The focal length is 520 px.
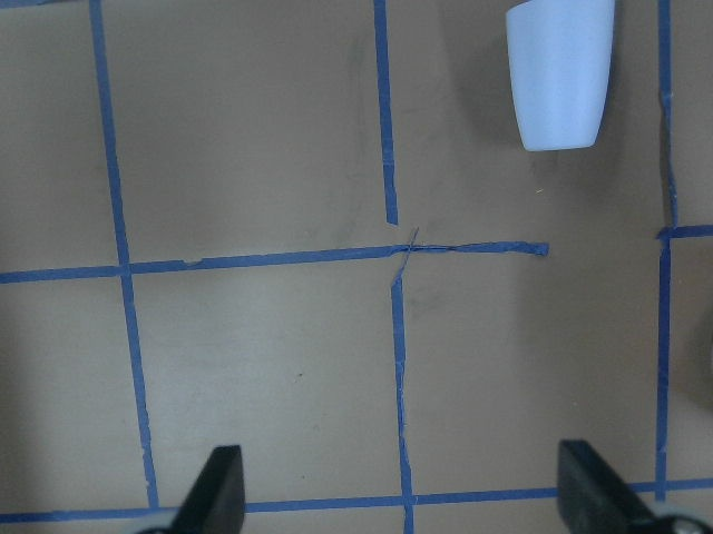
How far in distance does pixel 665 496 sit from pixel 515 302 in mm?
237

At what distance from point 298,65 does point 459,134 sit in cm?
14.8

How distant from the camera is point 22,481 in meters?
0.495

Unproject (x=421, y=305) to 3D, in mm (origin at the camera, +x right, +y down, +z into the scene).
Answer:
(57, 33, 461)

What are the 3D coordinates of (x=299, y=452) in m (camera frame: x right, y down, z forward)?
(-0.055, 0.172, 0.484)

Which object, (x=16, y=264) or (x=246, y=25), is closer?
(x=246, y=25)

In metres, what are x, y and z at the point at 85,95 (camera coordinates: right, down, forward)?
(-0.235, -0.150, 0.444)

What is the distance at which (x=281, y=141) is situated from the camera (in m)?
0.445

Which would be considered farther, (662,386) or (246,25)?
(662,386)

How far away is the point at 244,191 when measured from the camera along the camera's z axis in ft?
1.481

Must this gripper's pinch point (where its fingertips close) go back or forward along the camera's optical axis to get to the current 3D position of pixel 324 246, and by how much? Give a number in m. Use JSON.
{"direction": "forward", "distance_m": 0.296}

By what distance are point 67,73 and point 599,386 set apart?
0.543 metres

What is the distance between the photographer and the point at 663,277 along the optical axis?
45.2 cm

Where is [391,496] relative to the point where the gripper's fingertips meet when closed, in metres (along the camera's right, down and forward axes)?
(0.019, 0.158, 0.327)

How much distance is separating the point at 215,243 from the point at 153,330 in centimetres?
10.1

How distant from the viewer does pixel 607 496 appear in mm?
116

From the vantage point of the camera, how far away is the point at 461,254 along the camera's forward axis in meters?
0.454

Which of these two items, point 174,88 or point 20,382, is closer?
point 174,88

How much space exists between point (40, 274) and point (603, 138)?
0.509 meters

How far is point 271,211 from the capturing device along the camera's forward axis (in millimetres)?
453

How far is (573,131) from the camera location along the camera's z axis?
0.384 metres

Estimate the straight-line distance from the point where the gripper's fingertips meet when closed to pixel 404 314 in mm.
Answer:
304

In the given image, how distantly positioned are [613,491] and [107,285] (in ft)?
1.482

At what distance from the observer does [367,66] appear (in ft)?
1.425

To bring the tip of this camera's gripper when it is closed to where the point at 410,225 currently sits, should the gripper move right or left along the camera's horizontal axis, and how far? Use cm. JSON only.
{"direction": "right", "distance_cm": 3.4}
